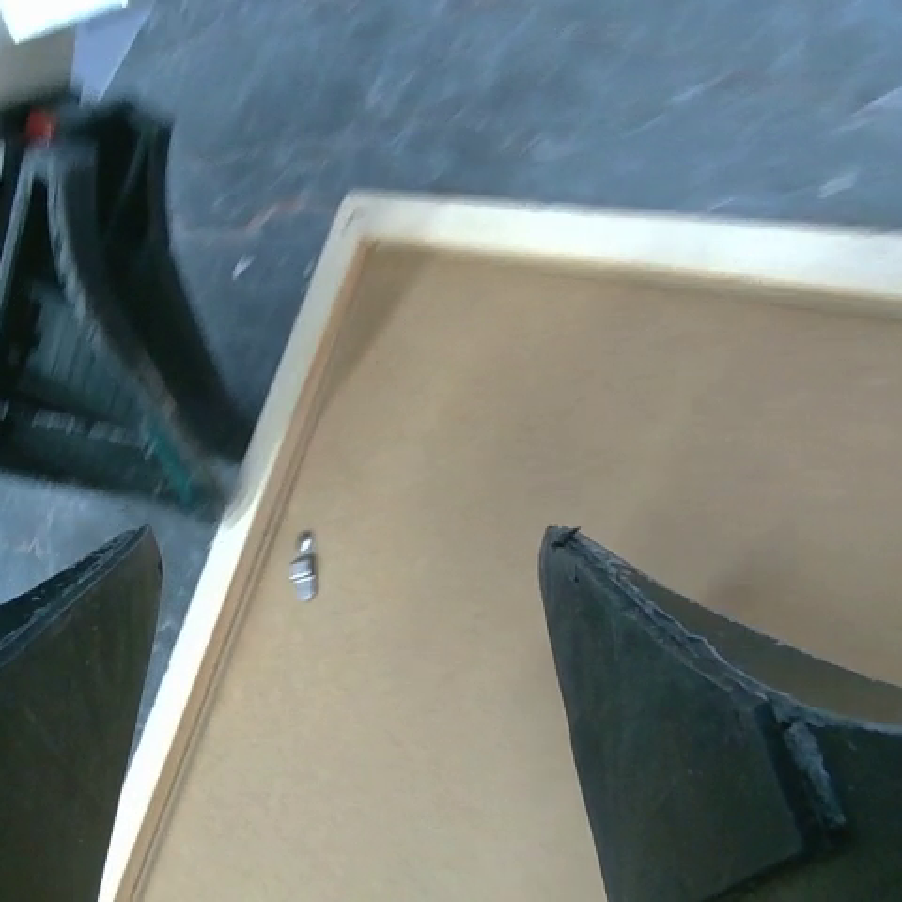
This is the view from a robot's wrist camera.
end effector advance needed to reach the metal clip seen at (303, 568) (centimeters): 5.6
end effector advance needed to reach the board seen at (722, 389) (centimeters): 6.1
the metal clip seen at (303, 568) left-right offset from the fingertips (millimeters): left by 16
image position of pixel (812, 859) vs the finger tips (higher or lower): lower
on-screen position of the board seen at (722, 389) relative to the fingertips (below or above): above
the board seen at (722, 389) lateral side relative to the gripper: right
